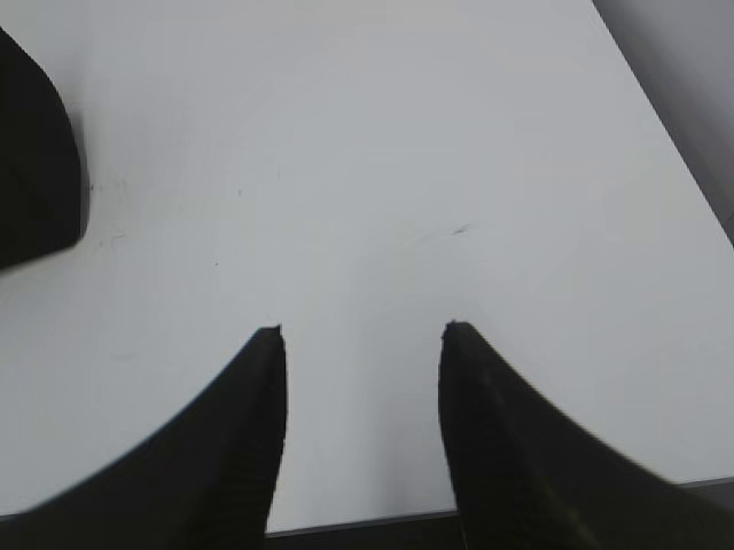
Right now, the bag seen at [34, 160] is 33.0cm from the gripper tips.
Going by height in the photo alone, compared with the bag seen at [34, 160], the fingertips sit lower.
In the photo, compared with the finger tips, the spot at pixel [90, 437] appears lower.
